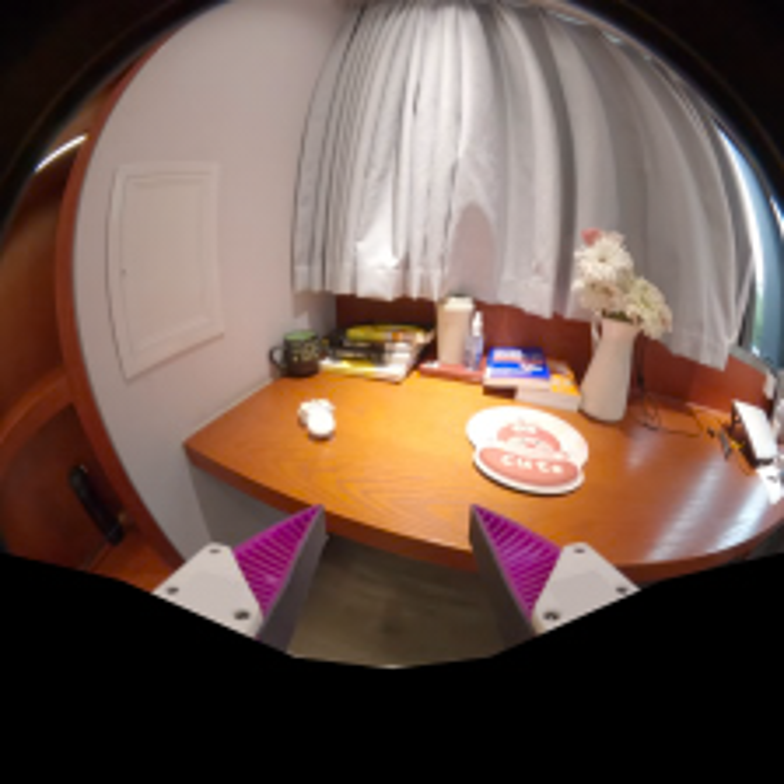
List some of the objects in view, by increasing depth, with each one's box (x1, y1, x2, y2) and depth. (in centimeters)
- white flower bouquet: [574, 228, 672, 340]; 42.7 cm
- red and white placemat: [466, 406, 588, 494]; 47.2 cm
- white vase: [581, 318, 640, 424]; 52.0 cm
- book: [514, 360, 581, 410]; 57.9 cm
- book: [483, 346, 550, 392]; 66.8 cm
- clear plastic bottle: [466, 312, 483, 371]; 67.9 cm
- beige cup: [438, 298, 476, 364]; 67.9 cm
- dark green mug: [270, 329, 326, 378]; 68.9 cm
- book: [420, 360, 483, 385]; 72.2 cm
- book: [326, 346, 413, 364]; 73.5 cm
- book: [343, 326, 434, 346]; 76.4 cm

